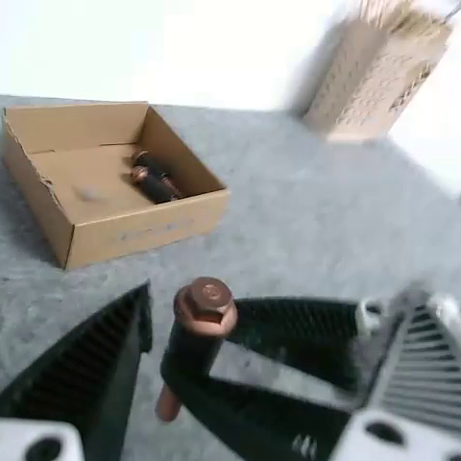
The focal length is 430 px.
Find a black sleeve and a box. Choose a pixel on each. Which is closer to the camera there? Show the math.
Black sleeve: pixel (188, 357), depth ≈ 12.4 cm
Box: pixel (144, 233), depth ≈ 35.2 cm
Comparison: 12.4 < 35.2
Closer: black sleeve
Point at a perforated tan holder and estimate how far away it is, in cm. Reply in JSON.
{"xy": [376, 77], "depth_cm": 59.7}
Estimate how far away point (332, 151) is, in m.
0.637
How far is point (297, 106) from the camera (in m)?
0.688
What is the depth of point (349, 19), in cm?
60.8
